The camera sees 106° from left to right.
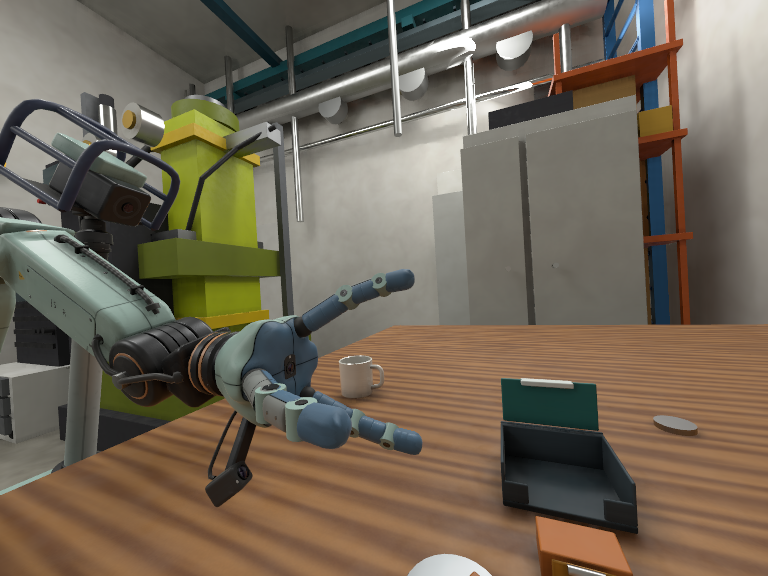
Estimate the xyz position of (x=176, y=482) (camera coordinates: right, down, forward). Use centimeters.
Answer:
(-32.1, 30.1, 44.6)

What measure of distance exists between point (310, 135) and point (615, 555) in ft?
17.53

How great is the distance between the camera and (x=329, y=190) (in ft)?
14.93

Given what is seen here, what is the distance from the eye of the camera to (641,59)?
2048 mm

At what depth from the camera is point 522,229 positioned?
7.051ft

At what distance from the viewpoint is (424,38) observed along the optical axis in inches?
151.02

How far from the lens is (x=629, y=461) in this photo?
17.09 inches

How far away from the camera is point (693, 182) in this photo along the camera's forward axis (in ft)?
7.77

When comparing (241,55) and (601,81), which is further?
(241,55)

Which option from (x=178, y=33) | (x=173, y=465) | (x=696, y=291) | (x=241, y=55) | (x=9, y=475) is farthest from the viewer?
(x=241, y=55)

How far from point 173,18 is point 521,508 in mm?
6526

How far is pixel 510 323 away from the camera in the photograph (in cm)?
219.7

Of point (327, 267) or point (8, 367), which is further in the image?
point (327, 267)

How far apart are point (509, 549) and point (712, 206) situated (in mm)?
3126

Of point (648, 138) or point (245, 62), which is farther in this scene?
point (245, 62)

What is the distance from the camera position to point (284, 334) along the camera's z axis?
24.5 centimetres

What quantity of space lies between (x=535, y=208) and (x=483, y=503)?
2.18m

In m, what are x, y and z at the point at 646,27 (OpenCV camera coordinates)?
(2.084, -2.068, 2.292)

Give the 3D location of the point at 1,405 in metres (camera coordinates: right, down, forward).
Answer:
(-3.146, 0.966, 2.375)

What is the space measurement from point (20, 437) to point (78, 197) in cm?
335.0

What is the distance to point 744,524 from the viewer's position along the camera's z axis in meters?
0.32

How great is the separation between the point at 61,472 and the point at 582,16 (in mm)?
4778

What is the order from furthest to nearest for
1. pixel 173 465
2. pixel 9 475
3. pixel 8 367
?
pixel 8 367
pixel 9 475
pixel 173 465
